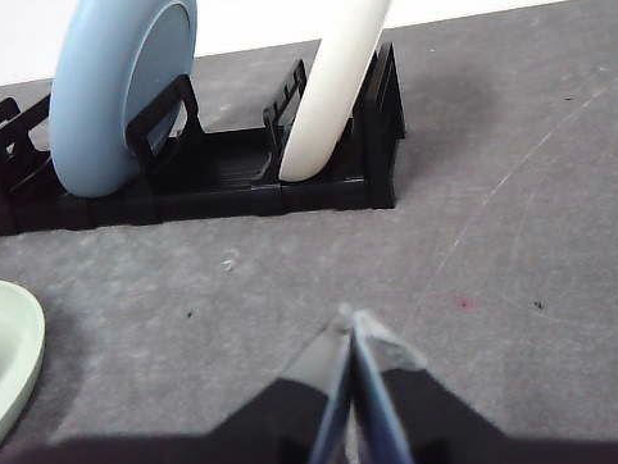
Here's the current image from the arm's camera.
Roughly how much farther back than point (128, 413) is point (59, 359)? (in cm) That's about 4.7 cm.
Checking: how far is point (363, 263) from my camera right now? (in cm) 35.0 cm, roughly.
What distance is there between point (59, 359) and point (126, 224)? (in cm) Estimated: 13.7 cm.
